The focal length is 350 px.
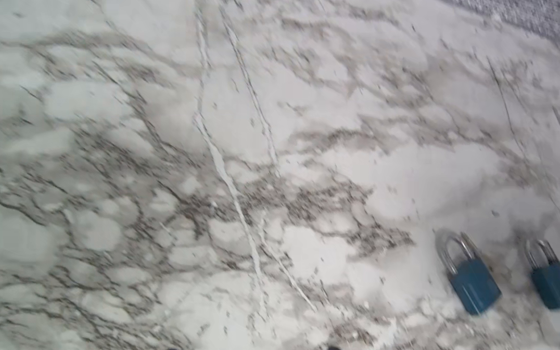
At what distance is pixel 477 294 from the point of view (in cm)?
30.7

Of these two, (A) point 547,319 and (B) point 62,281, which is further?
(A) point 547,319

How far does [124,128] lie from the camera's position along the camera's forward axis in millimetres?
254

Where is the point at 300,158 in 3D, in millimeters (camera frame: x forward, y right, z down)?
(305, 16, -13)

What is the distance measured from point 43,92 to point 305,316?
0.798 feet

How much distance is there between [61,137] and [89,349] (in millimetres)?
132

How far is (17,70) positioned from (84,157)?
0.08 metres

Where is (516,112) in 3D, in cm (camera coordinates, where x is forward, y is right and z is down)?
(45.2, 28.5, -7.3)

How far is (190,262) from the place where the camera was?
23.9 cm

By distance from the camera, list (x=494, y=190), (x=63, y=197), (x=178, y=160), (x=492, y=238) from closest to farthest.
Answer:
(x=63, y=197), (x=178, y=160), (x=492, y=238), (x=494, y=190)

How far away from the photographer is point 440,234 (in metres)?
0.33

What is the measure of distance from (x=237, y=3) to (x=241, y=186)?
0.18 meters

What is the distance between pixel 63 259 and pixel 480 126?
427mm

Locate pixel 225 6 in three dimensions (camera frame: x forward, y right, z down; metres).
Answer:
(0.336, -0.054, -0.155)

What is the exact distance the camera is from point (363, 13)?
41.3cm

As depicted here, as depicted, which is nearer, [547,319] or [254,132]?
[254,132]

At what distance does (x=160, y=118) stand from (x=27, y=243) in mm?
120

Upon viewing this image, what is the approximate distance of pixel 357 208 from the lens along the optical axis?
0.31 meters

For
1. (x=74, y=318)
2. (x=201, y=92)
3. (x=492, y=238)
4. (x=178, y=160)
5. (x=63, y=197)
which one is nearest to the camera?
(x=74, y=318)

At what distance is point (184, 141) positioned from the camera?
269 mm

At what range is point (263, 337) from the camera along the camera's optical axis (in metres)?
0.24

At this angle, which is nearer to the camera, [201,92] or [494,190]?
[201,92]

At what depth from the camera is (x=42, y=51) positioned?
0.25 m
